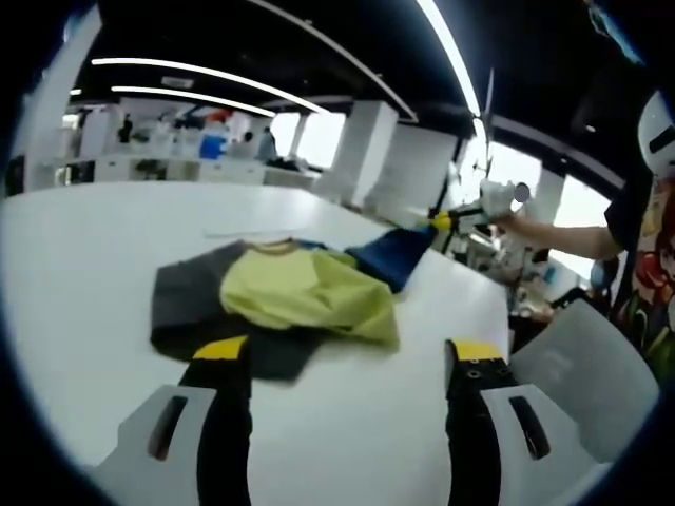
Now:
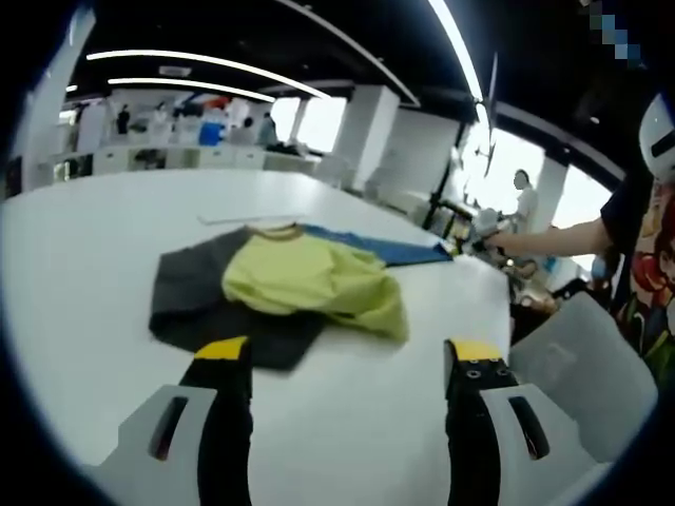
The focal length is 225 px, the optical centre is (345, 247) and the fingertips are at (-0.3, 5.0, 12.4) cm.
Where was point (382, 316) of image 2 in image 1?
[378, 325]
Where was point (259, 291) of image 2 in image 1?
[257, 305]
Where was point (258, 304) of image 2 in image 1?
[257, 317]
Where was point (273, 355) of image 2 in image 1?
[273, 365]
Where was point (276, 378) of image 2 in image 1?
[276, 390]
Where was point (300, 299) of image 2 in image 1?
[297, 314]
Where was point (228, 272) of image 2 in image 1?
[225, 285]
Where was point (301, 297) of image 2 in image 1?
[298, 312]
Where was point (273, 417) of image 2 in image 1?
[274, 428]
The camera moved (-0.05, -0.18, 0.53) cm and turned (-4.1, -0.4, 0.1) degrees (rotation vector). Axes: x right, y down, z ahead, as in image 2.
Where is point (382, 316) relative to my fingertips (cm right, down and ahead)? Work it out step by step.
Same point in image 1: (378, 325)
Lens distortion: small
With the camera's turn undone = (378, 325) rotated by (4.1, 0.4, -0.1) degrees = (379, 307)
Disparity in y = 307 - 316 = -9 px, too small to triangulate
Depth: about 24.9 cm
Right of the camera: about 4.2 cm
Down from the camera: about 8.0 cm
Offset = (right, down, depth) - fingertips = (4.2, 8.0, 24.9) - (-0.3, 5.0, 12.4) = (4.5, 3.0, 12.5) cm
Would the fingertips close on that exact spot? no
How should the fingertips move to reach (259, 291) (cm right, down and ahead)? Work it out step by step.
Same point in image 1: (257, 305)
Lens distortion: small
With the camera's turn undone = (257, 305) rotated by (4.1, 0.4, -0.1) degrees = (260, 288)
Disparity in y = 288 - 291 = -3 px, too small to triangulate
Depth: about 24.9 cm
Right of the camera: about -10.2 cm
Down from the camera: about 5.2 cm
Offset = (right, down, depth) - fingertips = (-10.2, 5.2, 24.9) - (-0.3, 5.0, 12.4) = (-9.9, 0.2, 12.5) cm
Would the fingertips close on that exact spot? no
